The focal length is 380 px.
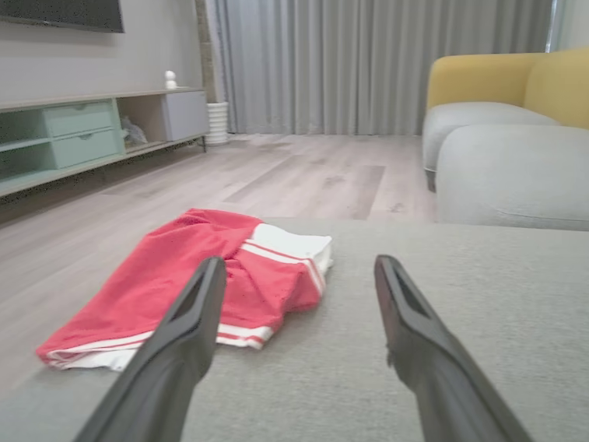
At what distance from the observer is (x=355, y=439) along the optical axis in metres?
0.208

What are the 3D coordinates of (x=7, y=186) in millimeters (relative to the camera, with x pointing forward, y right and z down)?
(1607, -1224, -149)

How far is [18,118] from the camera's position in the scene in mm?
1783

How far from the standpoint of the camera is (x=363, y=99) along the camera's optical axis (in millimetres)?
3620

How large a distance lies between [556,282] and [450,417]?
0.337 m

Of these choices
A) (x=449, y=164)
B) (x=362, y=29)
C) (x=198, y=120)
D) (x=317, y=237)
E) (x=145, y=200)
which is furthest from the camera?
(x=362, y=29)

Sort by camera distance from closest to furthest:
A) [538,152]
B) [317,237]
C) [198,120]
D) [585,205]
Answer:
[317,237]
[585,205]
[538,152]
[198,120]

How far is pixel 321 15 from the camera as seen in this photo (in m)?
3.490

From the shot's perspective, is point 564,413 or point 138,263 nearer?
point 564,413

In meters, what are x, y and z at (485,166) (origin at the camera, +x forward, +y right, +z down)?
(0.886, 0.447, -0.126)

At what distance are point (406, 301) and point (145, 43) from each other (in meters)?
3.238

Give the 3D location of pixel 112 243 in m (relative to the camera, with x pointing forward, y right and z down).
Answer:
(1.426, -0.683, 0.086)

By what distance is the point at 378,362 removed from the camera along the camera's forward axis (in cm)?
25.6

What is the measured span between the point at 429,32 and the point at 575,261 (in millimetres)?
3476

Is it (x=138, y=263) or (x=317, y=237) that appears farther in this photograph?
(x=317, y=237)

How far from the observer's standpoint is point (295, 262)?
31.1cm

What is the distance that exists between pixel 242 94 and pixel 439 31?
1.918 meters

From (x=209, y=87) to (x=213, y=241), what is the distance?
3234 millimetres

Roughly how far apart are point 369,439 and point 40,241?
64.73 inches

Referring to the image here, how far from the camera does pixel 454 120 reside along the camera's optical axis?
1.831 meters

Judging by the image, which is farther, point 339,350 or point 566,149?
point 566,149

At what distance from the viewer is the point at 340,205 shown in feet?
5.764

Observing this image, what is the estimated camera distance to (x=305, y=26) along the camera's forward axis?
3.562m
